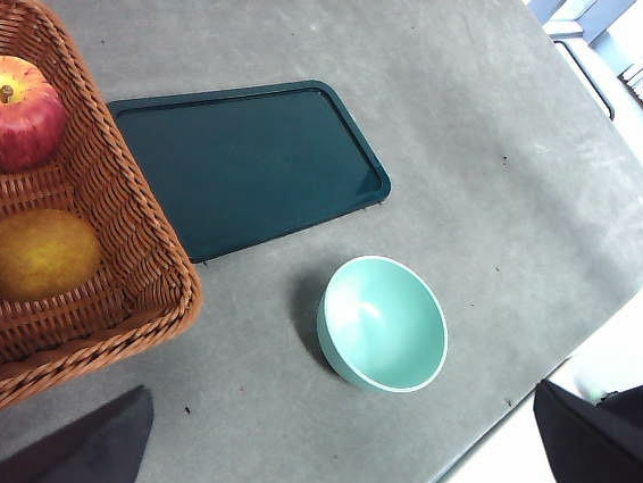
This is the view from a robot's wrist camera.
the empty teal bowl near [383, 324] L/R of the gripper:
Right.
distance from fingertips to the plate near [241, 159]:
41 cm.
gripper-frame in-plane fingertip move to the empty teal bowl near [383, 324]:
Right by 3 cm / down by 14 cm.
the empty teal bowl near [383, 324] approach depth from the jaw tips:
33 cm.
